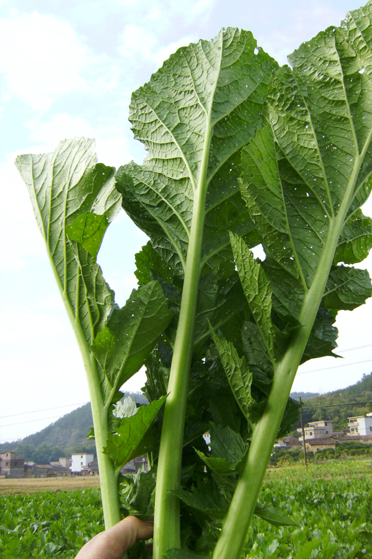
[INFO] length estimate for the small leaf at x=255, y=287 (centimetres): 13.3
